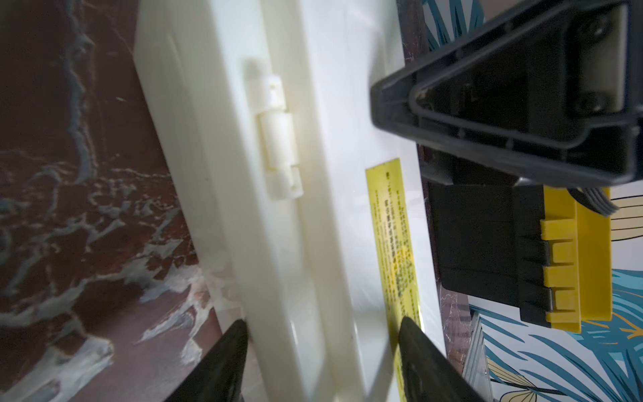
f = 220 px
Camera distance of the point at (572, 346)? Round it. about 18 inches
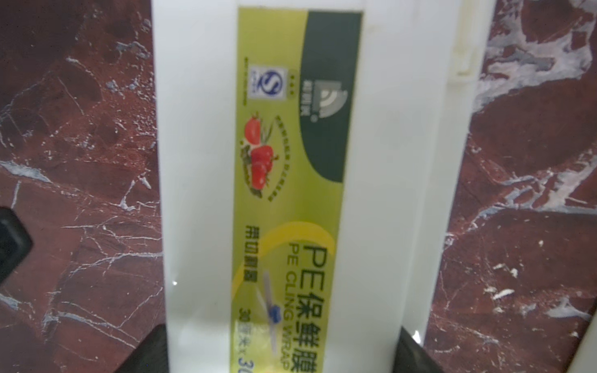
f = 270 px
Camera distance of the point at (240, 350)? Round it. about 3 inches
